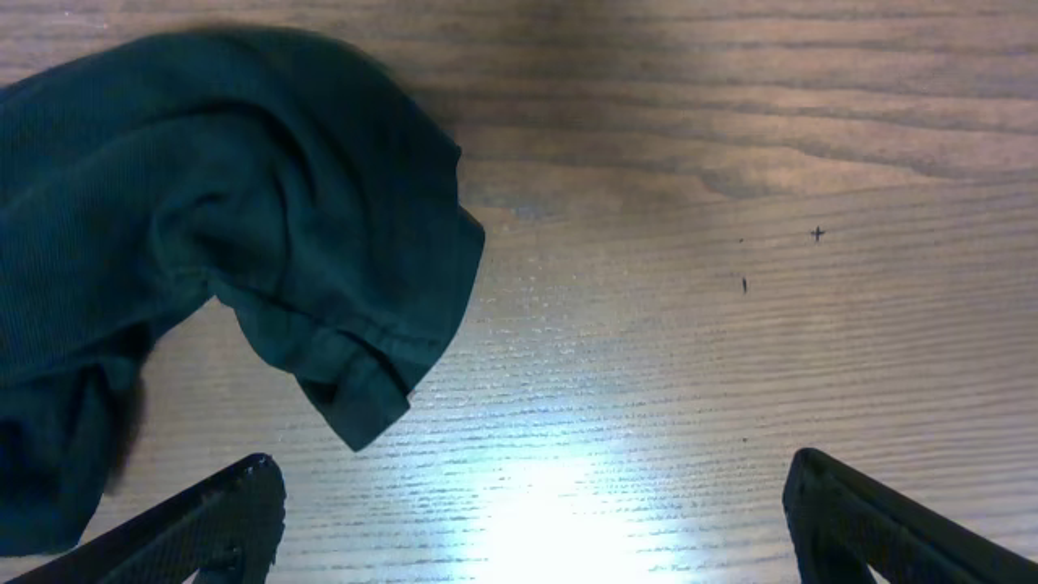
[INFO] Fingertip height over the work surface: 0.122 meters.
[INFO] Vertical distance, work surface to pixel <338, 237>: 0.016 meters.
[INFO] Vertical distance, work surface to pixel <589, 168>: 0.000 meters.
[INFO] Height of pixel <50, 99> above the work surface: 0.028 meters.
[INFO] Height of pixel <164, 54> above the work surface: 0.024 meters.
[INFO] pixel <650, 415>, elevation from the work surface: 0.000 meters.
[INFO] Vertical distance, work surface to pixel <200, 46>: 0.023 meters.
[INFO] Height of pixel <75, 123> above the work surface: 0.030 meters.
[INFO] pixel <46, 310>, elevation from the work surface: 0.039 meters.
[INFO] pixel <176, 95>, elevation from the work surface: 0.026 meters.
